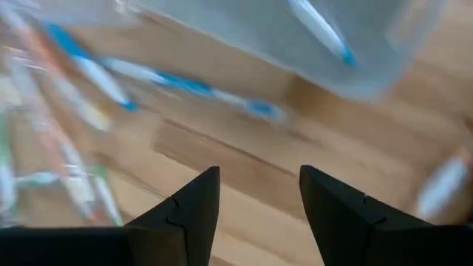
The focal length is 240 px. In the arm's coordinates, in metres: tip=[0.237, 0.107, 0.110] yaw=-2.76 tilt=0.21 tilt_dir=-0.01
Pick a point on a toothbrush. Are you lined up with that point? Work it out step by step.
Toothbrush: pixel (259, 107)
Going straight down, the gripper lands at: (278, 117)
Error right in the image ≈ -0.018 m
Error up in the image ≈ 0.008 m
Image right, in the arm's axes = (cos(yaw), sin(yaw)) = (cos(-2.76), sin(-2.76)) = (-0.928, -0.372)
Image up, in the arm's axes = (-sin(yaw), cos(yaw)) = (0.372, -0.928)
Move = error right · image right + error up · image up = -0.018 · (-0.928, -0.372) + 0.008 · (0.372, -0.928) = (0.020, -0.001) m
Goal = tip + move = (0.237, 0.107) + (0.020, -0.001) = (0.257, 0.106) m
Length of the move = √(0.020² + (-0.001)²) = 0.02002 m
Lined up (within 0.02 m)? 0.02002 ≥ 0.02, so no
